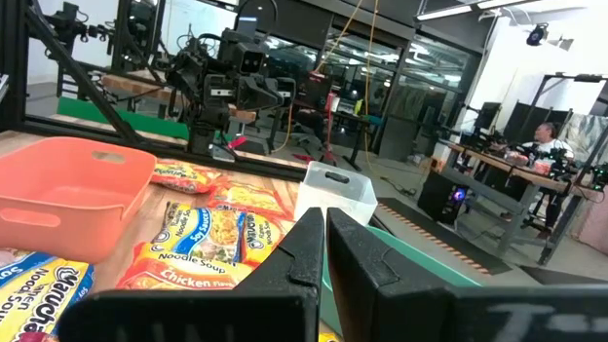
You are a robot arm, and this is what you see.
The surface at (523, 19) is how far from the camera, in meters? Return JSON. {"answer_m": 3.926}
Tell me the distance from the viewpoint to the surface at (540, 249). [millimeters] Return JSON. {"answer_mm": 3046}
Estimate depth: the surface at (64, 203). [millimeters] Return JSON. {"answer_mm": 403}
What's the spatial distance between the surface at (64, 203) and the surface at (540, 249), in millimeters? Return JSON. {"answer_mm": 3765}
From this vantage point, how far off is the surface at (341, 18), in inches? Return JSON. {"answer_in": 141.1}
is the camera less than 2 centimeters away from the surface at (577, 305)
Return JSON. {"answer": false}
